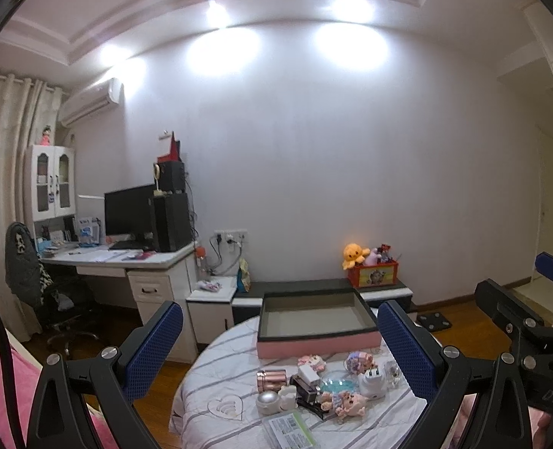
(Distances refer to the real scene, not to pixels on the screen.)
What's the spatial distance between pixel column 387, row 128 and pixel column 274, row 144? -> ~0.84 m
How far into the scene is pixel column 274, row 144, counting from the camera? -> The depth is 1.53 m.
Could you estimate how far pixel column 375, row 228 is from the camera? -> Around 1.56 m.
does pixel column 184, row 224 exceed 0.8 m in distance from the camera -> yes
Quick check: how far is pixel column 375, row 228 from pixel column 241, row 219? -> Roughly 0.94 m.
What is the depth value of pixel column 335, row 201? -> Its depth is about 1.55 m.
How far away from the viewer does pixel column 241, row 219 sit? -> 1.60 m or so.
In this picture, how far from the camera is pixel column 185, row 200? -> About 1.49 m from the camera.
